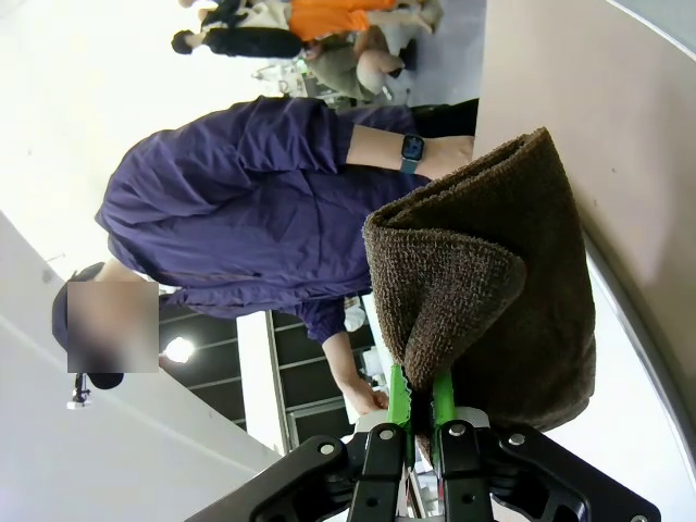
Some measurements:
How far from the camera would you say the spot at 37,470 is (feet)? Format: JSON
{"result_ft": 4.4}
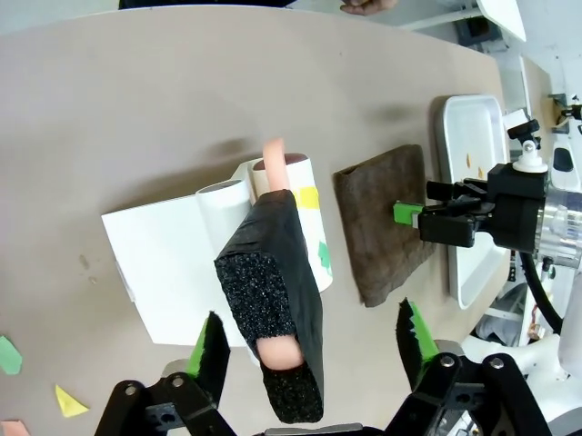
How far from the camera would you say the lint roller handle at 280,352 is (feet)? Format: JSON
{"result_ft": 0.4}
